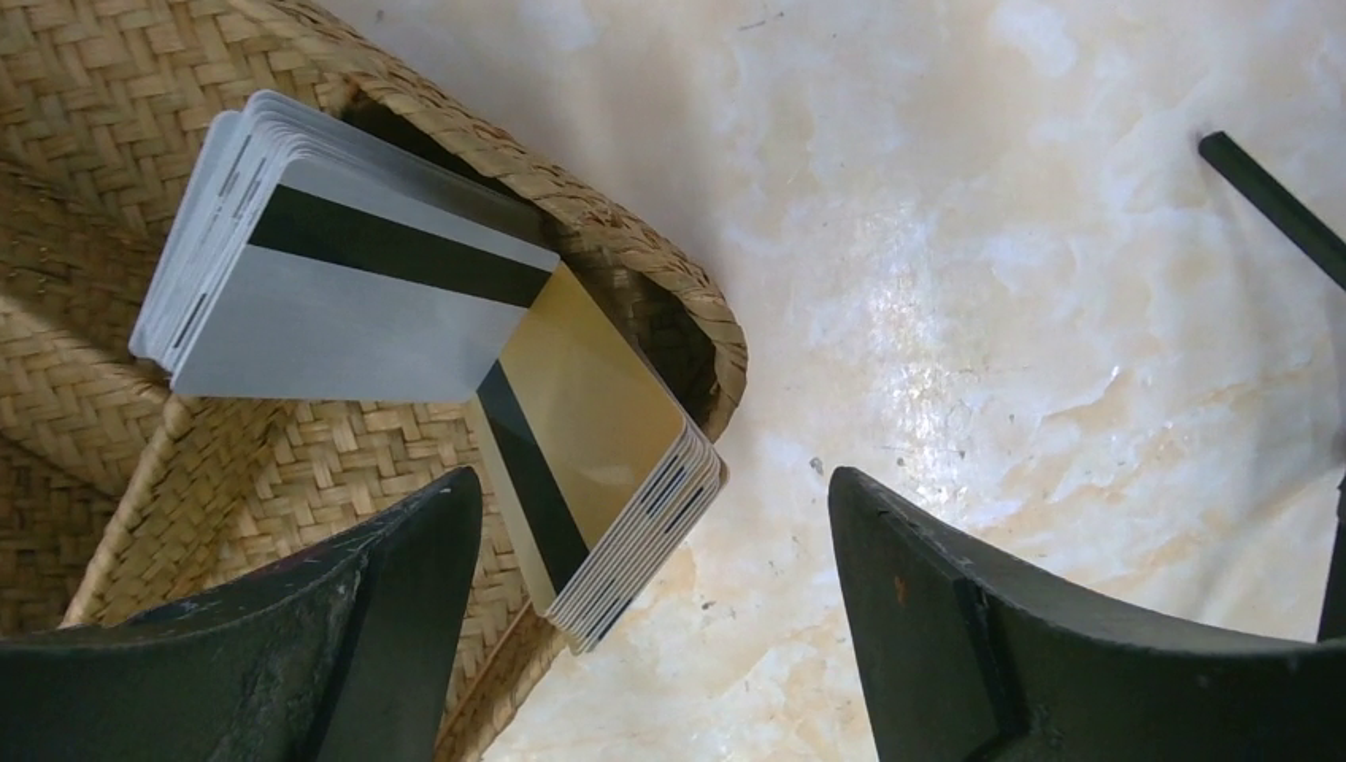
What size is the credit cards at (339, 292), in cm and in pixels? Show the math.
Real size ≈ 7.7 cm
Endpoints: (177, 219), (493, 362)
Size in pixels = sqrt((493 - 177)^2 + (362 - 219)^2) = 347 px
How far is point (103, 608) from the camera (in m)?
0.17
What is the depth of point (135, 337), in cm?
13.0
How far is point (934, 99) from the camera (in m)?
0.19
